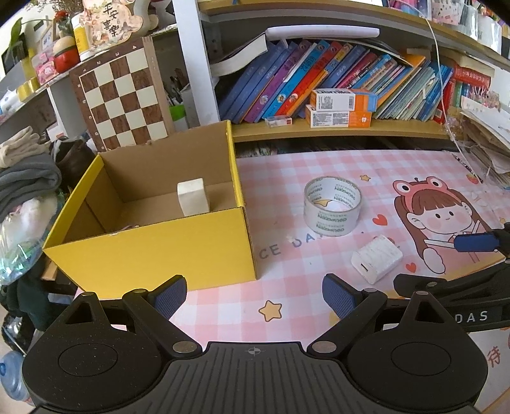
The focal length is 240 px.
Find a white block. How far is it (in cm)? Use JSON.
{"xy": [192, 196], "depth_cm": 33.7}
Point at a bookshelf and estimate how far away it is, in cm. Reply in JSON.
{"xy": [245, 132], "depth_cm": 49.0}
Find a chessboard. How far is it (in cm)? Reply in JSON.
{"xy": [119, 89], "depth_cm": 28.3}
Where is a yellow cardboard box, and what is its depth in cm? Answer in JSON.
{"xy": [128, 186], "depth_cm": 39.1}
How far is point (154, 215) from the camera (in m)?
0.38
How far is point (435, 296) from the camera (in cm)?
11.1
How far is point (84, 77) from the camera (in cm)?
25.3
